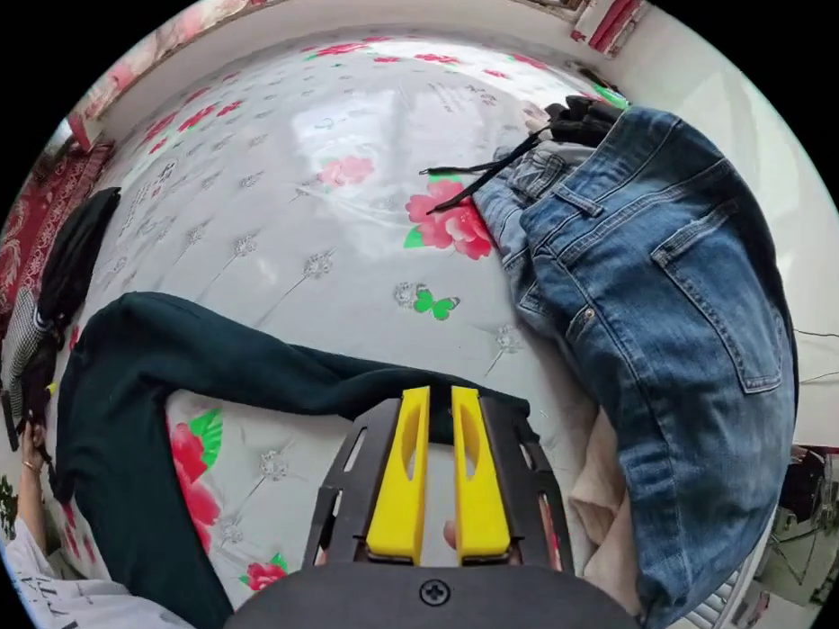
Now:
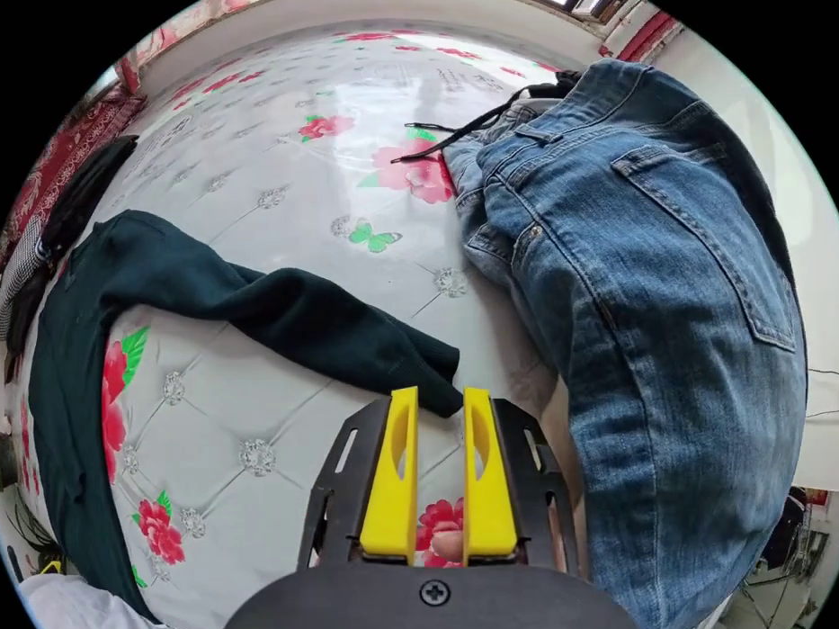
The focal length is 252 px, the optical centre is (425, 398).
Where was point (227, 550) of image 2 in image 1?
hidden
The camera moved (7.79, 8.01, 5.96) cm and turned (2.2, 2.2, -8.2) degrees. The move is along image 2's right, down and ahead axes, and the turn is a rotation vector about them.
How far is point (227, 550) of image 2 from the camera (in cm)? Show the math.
Match in image 1: hidden, so can't triangulate
Depth ≈ 17.9 cm
